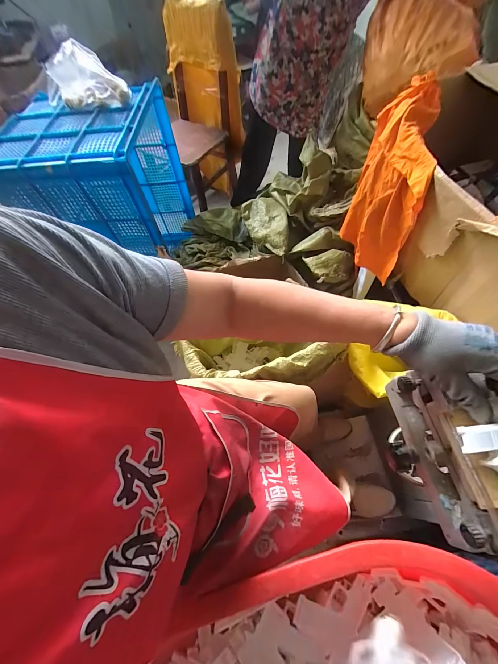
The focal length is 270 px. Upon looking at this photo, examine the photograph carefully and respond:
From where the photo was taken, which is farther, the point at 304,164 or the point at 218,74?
the point at 218,74

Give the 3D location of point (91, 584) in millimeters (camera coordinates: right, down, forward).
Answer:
(-112, 179, 189)

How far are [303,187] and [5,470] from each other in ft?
4.221

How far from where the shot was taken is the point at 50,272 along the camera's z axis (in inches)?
7.38

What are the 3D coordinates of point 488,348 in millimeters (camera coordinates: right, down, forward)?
(223, 16, 248)

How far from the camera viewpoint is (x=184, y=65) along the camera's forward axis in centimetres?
121.7

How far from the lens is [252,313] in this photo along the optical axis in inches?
12.87

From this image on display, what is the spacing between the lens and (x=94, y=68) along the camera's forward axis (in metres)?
0.815

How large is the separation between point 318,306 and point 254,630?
0.621 metres

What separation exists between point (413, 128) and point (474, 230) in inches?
12.41

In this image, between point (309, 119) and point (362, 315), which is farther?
point (309, 119)

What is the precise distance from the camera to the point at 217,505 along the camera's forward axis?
0.376 meters

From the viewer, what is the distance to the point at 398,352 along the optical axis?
28.8 cm

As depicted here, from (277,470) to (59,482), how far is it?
479 mm

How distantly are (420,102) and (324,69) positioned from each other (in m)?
0.640

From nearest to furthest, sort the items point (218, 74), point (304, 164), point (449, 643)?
point (449, 643) < point (304, 164) < point (218, 74)

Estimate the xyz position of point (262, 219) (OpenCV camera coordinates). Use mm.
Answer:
(61, -516, 1222)

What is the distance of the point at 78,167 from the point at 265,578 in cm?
107.8

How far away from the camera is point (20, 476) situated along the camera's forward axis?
15.4cm

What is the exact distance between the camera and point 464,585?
423 mm

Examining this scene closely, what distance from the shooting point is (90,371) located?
8.32 inches

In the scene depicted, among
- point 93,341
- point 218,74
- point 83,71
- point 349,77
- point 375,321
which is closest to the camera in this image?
point 93,341

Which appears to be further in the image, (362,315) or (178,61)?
(178,61)
